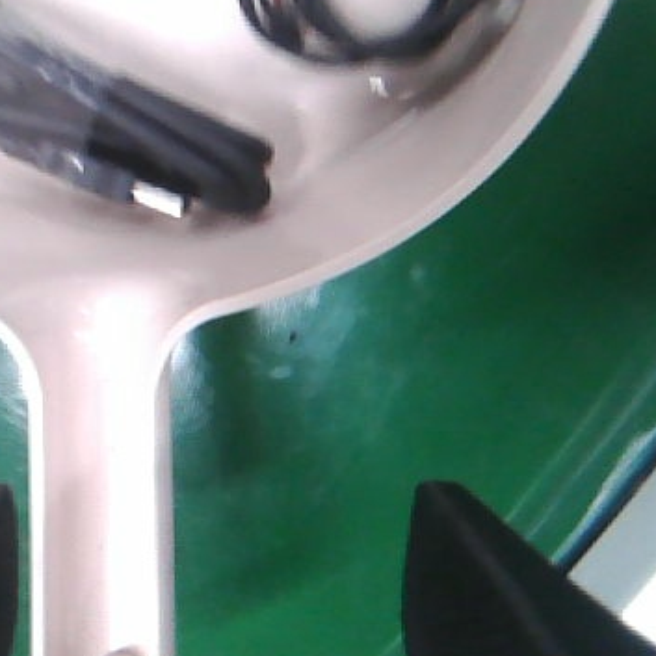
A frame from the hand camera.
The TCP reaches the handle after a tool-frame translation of two centimetres to the left, six centimetres down and seven centimetres forward.
